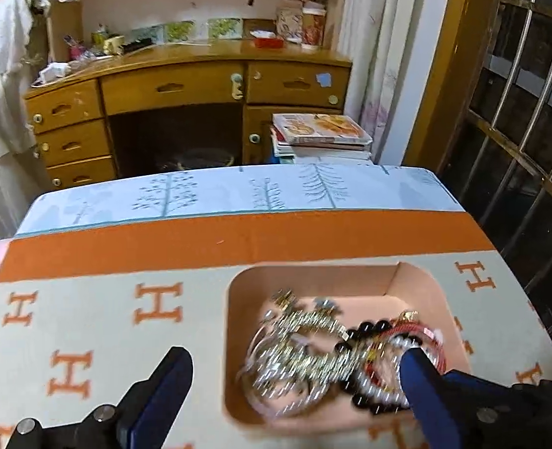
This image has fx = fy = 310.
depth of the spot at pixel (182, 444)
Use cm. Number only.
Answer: 16.5
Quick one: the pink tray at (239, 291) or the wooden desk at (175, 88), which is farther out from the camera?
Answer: wooden desk
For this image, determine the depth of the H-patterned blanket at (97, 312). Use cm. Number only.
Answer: 24.2
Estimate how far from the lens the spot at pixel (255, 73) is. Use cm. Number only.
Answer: 89.9
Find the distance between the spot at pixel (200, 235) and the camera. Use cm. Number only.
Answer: 32.2
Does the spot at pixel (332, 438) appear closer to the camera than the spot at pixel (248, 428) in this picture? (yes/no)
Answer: No
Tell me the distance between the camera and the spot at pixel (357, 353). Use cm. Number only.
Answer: 20.1
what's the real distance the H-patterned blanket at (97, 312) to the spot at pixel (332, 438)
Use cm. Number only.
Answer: 23.2
